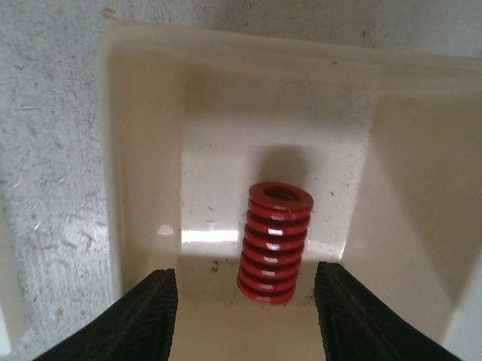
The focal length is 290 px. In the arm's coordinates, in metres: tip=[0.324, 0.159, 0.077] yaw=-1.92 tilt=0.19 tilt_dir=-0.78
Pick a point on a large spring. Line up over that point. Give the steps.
Large spring: at (280, 207)
Where the gripper would land: (233, 209)
Offset right in the picture ≈ 0.019 m
Offset up in the picture ≈ 0.012 m
Picture right, in the arm's axes = (cos(yaw), sin(yaw)) = (cos(-1.92), sin(-1.92)) = (-0.342, -0.940)
Picture up, in the arm's axes = (-sin(yaw), cos(yaw)) = (0.940, -0.342)
Move = offset right × picture right + offset up × picture up = 0.019 × (-0.342, -0.940) + 0.012 × (0.940, -0.342) = (0.005, -0.022) m
Goal = tip + move = (0.324, 0.159) + (0.005, -0.022) = (0.329, 0.137) m
Length of the move = √(0.005² + (-0.022)²) = 0.023 m
Already lined up (within 0.02 m)? 0.023 ≥ 0.02, so no
